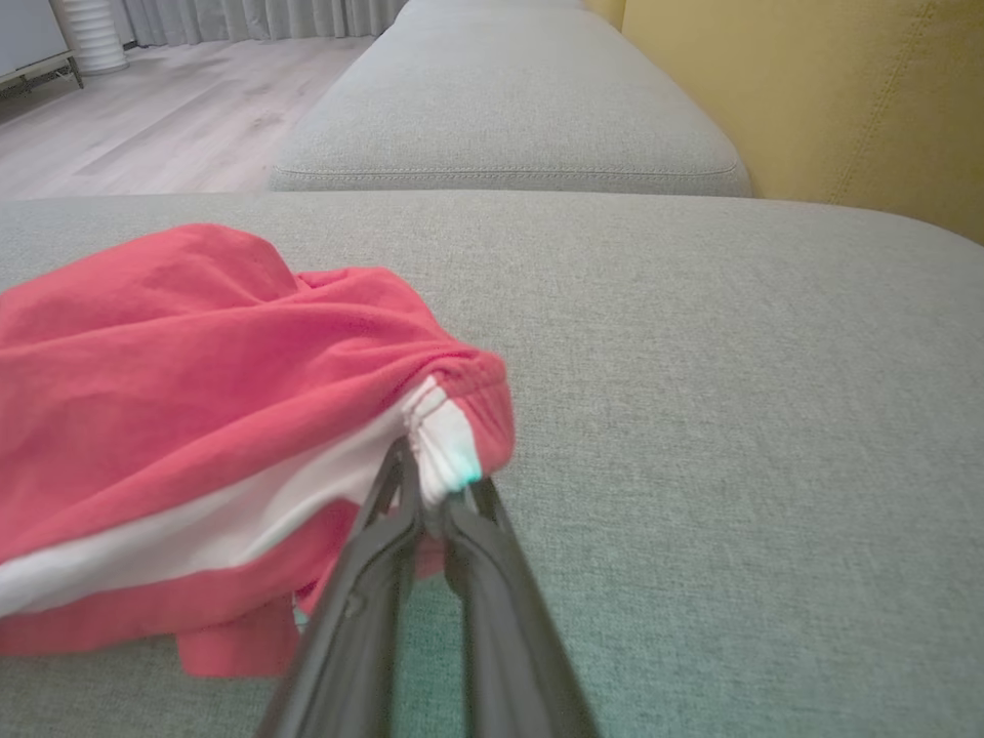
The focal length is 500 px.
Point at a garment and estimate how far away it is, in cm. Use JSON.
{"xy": [158, 409], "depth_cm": 13.1}
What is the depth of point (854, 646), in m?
0.143
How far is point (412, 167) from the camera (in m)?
0.535
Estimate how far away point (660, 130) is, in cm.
54.6
